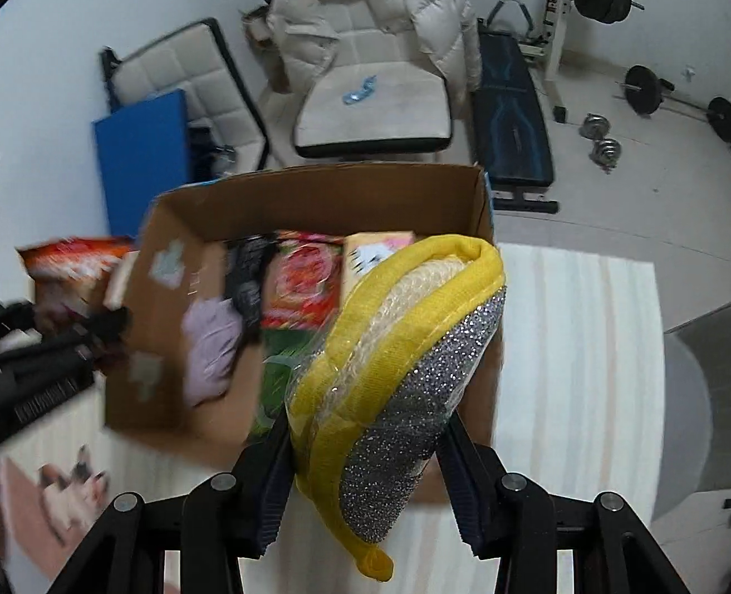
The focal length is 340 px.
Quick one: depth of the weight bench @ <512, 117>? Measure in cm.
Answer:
107.1 centimeters.
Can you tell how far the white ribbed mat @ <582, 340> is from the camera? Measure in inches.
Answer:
11.4 inches.
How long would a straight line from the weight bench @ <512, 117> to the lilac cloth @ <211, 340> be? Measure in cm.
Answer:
125.5 centimeters.
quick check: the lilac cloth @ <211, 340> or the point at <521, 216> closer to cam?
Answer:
The lilac cloth @ <211, 340>.
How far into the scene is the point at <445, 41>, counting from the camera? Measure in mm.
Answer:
754 millimeters.
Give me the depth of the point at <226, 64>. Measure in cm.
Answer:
65.3 centimeters.
